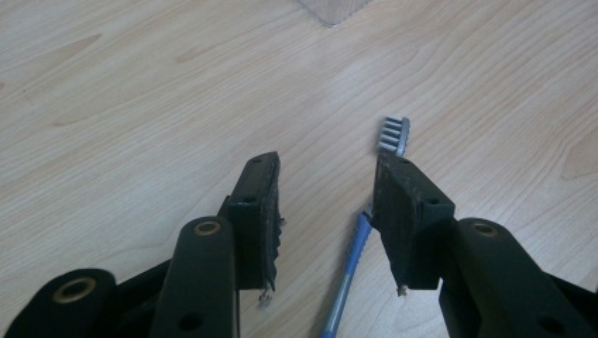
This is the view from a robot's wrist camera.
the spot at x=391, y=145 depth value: 7 inches
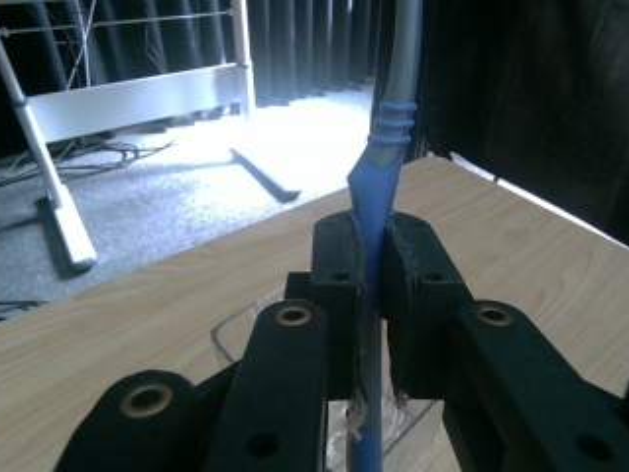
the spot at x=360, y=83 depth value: 103 inches
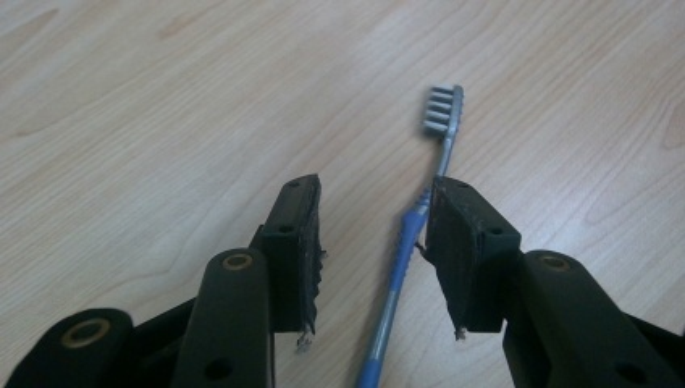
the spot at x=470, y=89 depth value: 7 inches
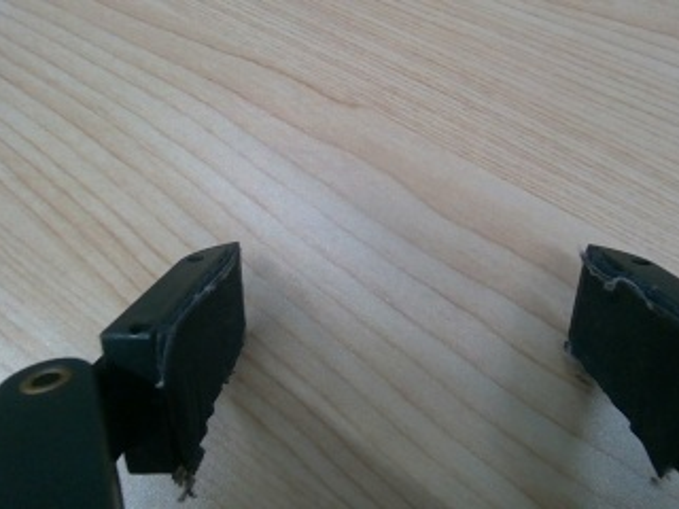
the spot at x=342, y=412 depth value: 4 inches
